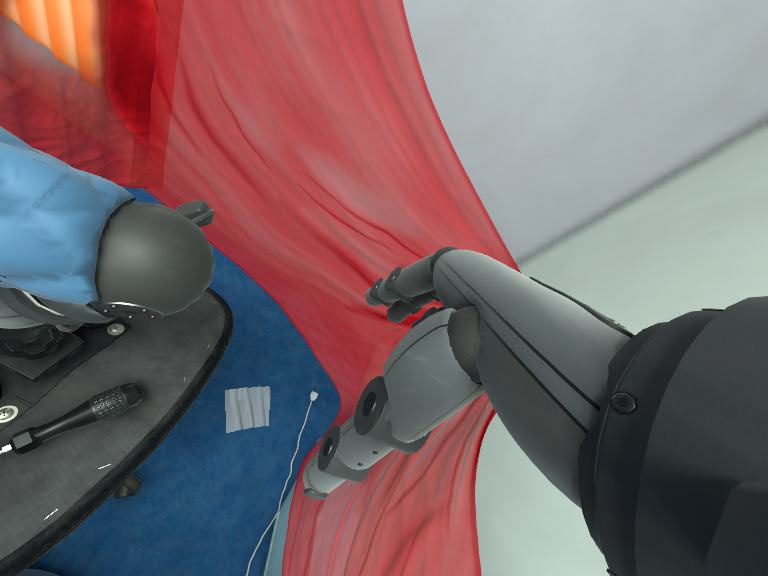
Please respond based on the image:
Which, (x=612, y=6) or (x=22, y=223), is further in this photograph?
(x=612, y=6)

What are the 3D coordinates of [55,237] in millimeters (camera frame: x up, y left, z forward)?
(22, 145, 121)

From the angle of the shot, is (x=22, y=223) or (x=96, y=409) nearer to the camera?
(x=22, y=223)

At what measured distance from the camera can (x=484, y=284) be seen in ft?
0.296

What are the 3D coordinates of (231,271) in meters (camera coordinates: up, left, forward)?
(0.082, 0.759, 1.367)

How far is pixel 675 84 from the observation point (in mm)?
673

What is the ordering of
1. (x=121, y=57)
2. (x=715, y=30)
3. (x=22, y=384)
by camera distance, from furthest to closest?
(x=121, y=57) > (x=715, y=30) > (x=22, y=384)

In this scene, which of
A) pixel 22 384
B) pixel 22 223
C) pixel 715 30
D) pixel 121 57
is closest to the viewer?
pixel 22 223

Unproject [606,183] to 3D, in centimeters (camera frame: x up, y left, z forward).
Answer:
(32.1, -68.3, 84.3)

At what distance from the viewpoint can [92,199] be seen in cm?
13.3

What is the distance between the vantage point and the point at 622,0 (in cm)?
61.4

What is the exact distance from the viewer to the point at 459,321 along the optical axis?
0.086 metres

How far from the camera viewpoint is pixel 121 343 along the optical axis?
0.396 meters

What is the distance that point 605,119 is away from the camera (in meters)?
0.750

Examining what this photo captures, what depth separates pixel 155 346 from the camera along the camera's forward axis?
1.372 ft

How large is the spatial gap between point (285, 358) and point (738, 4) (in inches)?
67.31

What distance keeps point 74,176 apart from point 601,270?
3.240ft

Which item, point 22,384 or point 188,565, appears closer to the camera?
point 22,384

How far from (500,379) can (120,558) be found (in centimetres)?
127.7

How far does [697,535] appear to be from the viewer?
0.106ft

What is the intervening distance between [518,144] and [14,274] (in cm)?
101.8

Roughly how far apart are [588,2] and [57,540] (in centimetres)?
128.8

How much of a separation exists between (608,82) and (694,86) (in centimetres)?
18.7
